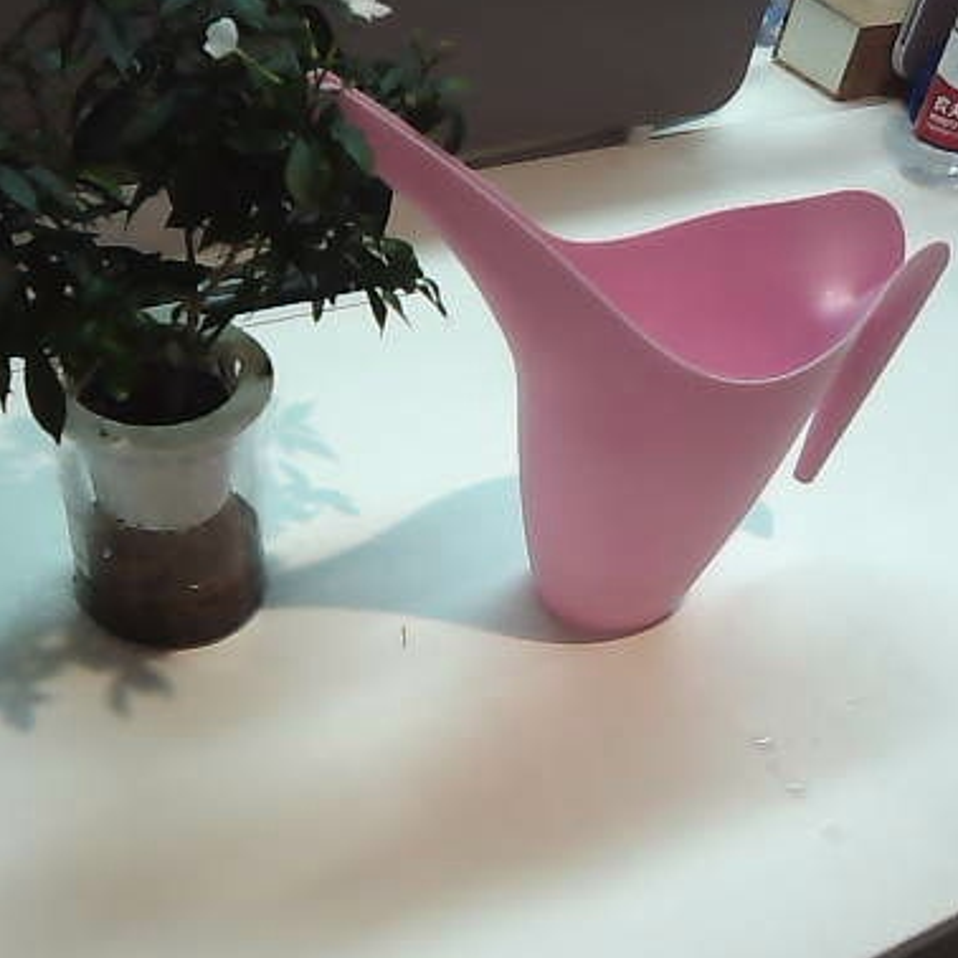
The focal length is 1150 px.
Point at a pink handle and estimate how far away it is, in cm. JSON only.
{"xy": [875, 343], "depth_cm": 57.1}
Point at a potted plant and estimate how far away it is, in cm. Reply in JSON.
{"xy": [133, 102], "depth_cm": 42.5}
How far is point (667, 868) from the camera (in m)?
0.537
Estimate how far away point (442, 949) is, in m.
0.499
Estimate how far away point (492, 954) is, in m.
0.499
